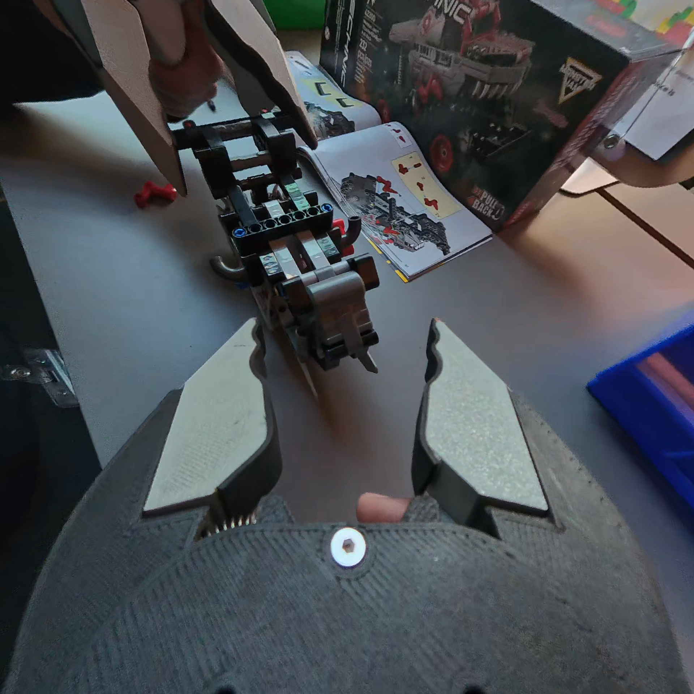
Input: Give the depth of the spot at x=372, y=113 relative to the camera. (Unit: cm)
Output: Roughly 34.4 cm.
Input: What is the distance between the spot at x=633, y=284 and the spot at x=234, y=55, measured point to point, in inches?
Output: Roughly 16.4 in.
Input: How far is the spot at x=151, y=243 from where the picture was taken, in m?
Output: Roughly 0.228 m.
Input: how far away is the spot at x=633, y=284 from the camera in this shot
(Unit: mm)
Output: Roughly 309 mm.
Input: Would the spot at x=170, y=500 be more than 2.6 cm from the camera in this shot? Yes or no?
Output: Yes.
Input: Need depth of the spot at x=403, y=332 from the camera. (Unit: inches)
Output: Roughly 9.1 in.
